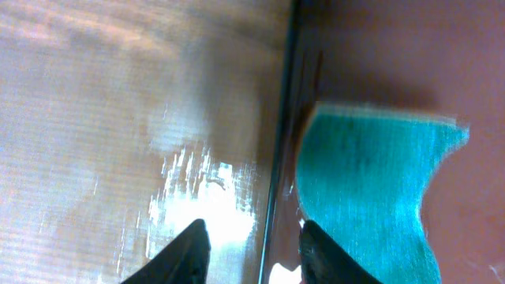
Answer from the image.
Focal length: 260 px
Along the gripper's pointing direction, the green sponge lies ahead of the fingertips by 1.9 cm.
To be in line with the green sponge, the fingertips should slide 4.8 cm right.
